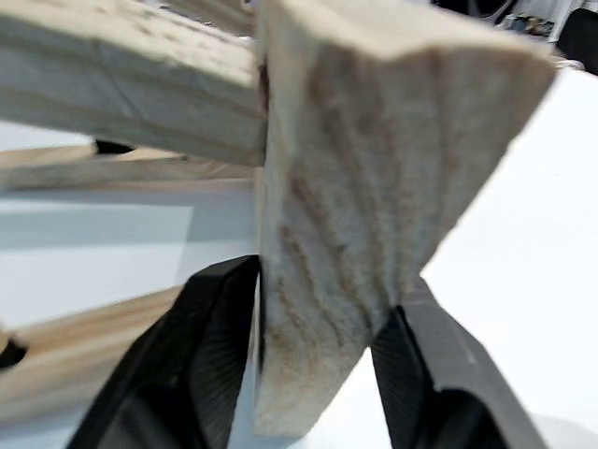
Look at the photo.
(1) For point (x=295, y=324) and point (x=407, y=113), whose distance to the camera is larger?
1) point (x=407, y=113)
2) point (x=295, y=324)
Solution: 2) point (x=295, y=324)
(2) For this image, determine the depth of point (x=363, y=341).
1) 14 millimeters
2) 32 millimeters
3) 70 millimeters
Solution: 3) 70 millimeters
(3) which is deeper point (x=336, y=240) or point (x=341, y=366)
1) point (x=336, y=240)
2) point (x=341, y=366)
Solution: 2) point (x=341, y=366)
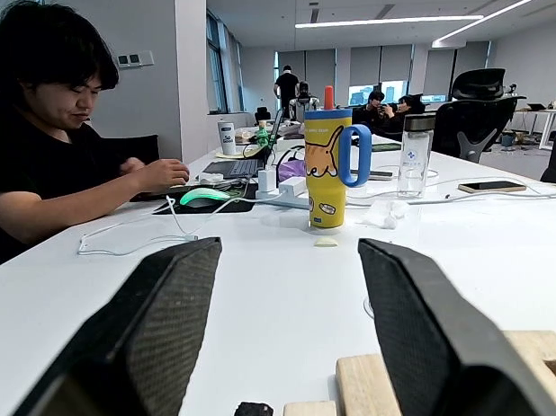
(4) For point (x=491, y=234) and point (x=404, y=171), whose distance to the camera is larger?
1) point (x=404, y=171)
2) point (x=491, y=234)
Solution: 1) point (x=404, y=171)
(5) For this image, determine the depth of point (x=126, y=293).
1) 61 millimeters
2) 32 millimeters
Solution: 1) 61 millimeters
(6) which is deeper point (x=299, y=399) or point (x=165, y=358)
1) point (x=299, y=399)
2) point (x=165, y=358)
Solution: 1) point (x=299, y=399)
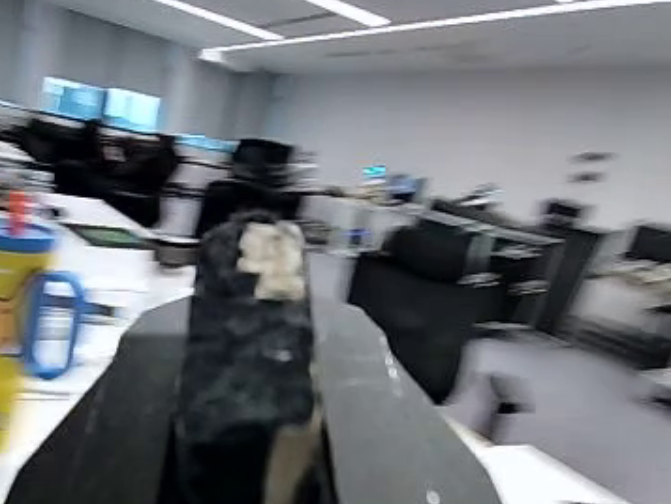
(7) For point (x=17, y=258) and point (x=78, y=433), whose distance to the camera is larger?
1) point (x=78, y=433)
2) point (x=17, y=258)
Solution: 2) point (x=17, y=258)
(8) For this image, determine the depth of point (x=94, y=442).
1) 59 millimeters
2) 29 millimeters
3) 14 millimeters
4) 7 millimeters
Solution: 1) 59 millimeters
